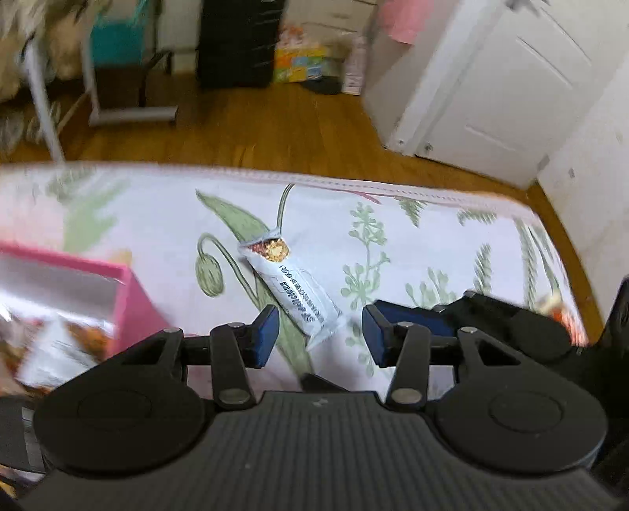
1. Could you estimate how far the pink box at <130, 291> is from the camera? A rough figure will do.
About 12cm.
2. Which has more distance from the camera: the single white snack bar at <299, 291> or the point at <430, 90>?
The point at <430, 90> is more distant.
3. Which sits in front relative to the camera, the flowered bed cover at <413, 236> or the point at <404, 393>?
The point at <404, 393>.
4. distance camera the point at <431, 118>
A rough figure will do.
108cm.
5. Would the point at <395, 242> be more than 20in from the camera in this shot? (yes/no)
no
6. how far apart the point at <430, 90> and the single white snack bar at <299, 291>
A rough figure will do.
That's roughly 107cm.
